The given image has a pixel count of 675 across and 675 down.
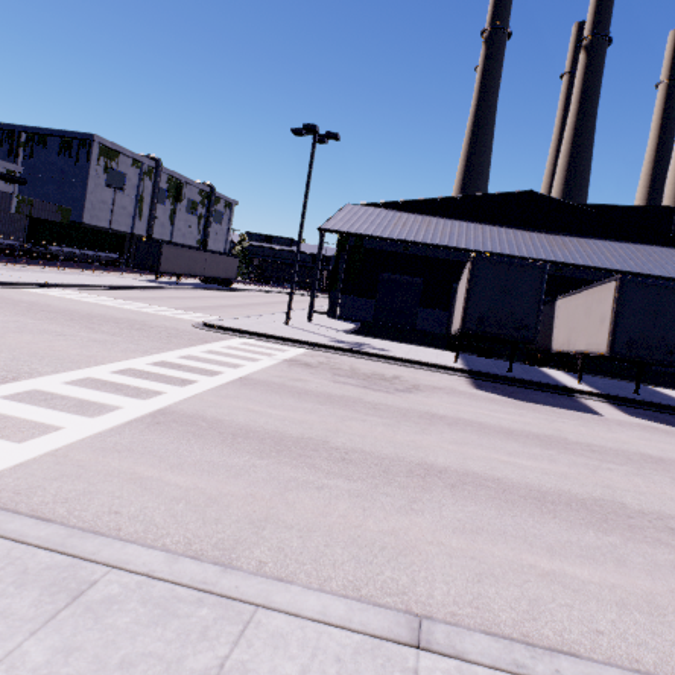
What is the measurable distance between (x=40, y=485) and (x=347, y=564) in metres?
3.66

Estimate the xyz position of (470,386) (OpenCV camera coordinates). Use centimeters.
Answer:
(460, 166, 1660)

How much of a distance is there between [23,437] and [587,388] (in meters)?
18.1

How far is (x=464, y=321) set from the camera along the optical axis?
16744 millimetres

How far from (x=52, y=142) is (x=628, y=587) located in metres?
73.1

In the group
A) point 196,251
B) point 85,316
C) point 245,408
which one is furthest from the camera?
point 196,251

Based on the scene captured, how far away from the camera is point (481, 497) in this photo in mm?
7343

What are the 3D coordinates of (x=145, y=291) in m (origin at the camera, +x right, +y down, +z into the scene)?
(-13.88, -3.49, 36.17)

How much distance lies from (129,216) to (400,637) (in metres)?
74.7

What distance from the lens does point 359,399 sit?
12.5 metres

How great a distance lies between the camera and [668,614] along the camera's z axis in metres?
5.03

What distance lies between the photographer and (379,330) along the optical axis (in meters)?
33.3

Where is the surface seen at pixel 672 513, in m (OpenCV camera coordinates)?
(5.44, 2.82, 7.78)

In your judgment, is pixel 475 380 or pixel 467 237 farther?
pixel 467 237

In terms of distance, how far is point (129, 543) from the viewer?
4562 mm

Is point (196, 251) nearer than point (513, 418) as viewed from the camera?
No

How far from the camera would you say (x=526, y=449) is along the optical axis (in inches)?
401

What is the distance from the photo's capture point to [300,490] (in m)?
6.77

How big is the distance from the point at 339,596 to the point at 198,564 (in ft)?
4.19

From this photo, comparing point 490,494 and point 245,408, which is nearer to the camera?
point 490,494

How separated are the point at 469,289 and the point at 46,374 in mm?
12524

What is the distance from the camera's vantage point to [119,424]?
326 inches

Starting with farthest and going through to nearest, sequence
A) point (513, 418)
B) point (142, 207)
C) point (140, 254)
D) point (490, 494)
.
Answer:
point (142, 207)
point (140, 254)
point (513, 418)
point (490, 494)
